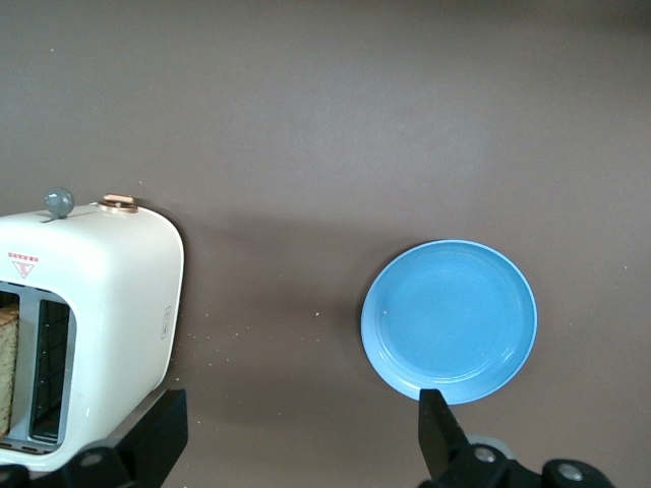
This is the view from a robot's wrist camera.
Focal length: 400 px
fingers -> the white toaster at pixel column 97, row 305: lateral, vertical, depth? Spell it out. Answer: eighteen centimetres to the left, zero centimetres up, fifteen centimetres forward
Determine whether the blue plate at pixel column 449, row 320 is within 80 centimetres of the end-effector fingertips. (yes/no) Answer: yes
